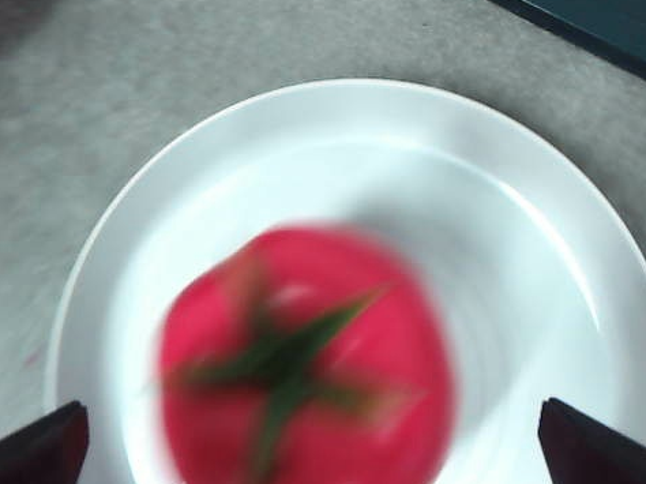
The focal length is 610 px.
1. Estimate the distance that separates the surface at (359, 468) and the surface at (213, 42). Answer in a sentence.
Taking depth into account, the surface at (359, 468) and the surface at (213, 42) are 6.1 inches apart.
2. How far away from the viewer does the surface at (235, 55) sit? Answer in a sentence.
By my estimate, the surface at (235, 55) is 8.6 inches from the camera.
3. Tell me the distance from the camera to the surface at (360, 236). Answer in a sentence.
The surface at (360, 236) sits 7.8 inches from the camera.
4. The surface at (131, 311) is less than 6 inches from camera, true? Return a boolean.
False
